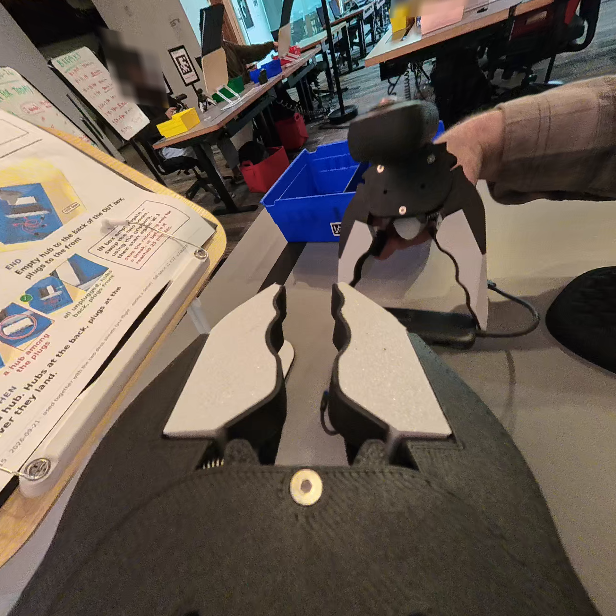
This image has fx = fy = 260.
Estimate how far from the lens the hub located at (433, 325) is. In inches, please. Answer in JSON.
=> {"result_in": 8.9}
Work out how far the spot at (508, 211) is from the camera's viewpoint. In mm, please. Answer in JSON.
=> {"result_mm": 406}
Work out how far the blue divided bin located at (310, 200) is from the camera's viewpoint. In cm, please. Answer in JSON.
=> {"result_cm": 42.6}
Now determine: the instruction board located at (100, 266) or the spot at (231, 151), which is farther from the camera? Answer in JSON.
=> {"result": "spot at (231, 151)"}
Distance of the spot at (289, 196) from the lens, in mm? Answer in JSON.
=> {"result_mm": 543}
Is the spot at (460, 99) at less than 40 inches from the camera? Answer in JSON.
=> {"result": false}
